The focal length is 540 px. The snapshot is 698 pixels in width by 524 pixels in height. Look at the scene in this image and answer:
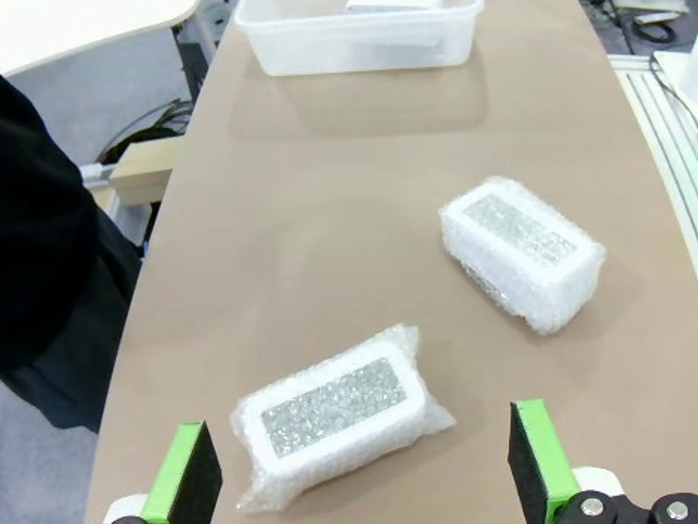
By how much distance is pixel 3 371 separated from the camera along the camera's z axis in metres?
0.644

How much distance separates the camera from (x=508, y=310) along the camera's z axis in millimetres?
474

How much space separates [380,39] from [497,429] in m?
0.495

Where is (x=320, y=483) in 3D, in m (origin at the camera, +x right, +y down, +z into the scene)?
(-0.024, 0.183, 0.423)

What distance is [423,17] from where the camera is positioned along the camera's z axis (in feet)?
2.037

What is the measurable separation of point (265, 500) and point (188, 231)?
330mm

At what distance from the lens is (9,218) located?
1.780 feet

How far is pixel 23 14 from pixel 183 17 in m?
0.622

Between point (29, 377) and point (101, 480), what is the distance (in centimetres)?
34.5

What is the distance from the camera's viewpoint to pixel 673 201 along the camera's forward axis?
0.699 metres

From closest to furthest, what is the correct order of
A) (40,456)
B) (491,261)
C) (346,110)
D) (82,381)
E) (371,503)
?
1. (371,503)
2. (491,261)
3. (346,110)
4. (82,381)
5. (40,456)

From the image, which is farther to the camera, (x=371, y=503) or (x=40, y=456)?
(x=40, y=456)

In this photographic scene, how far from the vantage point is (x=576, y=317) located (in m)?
0.476

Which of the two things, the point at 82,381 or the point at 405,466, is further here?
the point at 82,381

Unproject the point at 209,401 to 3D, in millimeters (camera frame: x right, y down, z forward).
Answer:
(-129, 128, 478)

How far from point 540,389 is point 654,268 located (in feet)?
0.605

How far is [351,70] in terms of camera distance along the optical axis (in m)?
0.724

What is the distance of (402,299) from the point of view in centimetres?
51.3

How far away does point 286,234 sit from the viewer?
57.6 centimetres

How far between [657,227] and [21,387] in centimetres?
88.7

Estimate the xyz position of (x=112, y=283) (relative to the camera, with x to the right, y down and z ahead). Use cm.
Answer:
(-35.4, 3.1, 75.7)

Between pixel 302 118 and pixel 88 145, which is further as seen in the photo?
pixel 88 145

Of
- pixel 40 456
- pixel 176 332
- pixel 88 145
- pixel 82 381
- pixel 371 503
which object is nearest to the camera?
pixel 371 503
